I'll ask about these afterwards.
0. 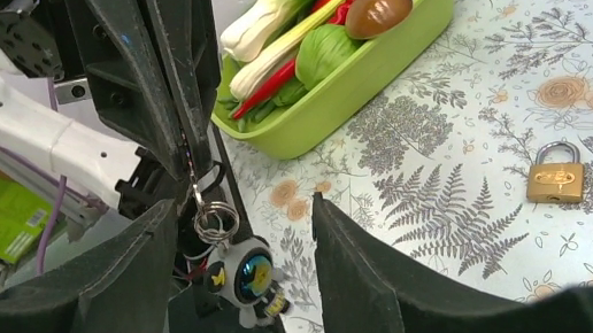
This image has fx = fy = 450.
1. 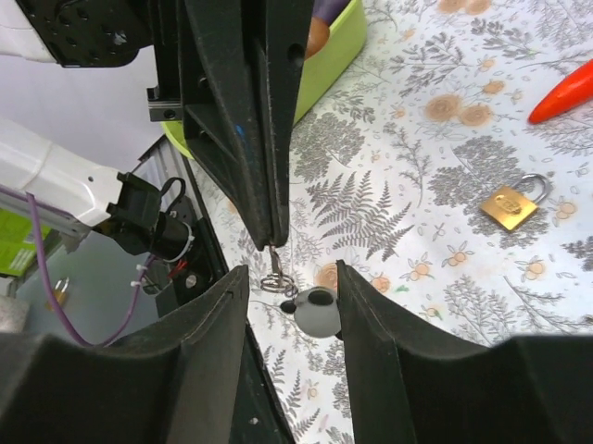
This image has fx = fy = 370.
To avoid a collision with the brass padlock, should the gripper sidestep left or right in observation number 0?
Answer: Left.
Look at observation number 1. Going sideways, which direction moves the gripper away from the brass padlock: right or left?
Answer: Left.
